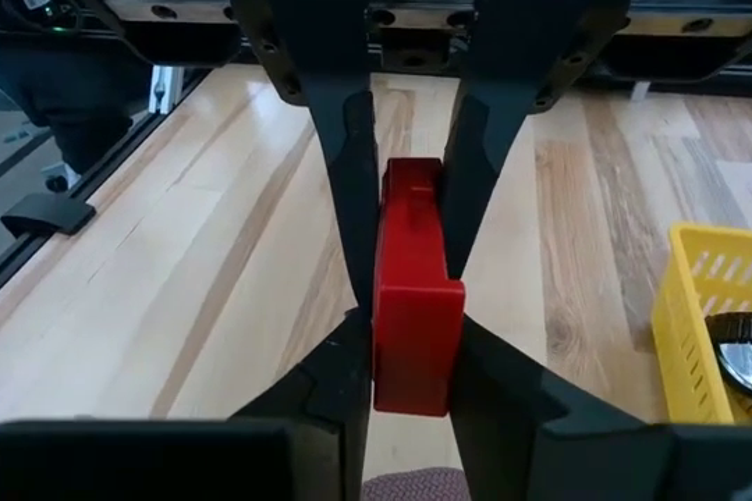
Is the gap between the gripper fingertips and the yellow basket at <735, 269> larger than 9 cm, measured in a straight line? Yep.
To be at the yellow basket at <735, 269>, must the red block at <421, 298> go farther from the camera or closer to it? farther
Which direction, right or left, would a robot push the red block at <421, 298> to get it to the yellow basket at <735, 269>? right
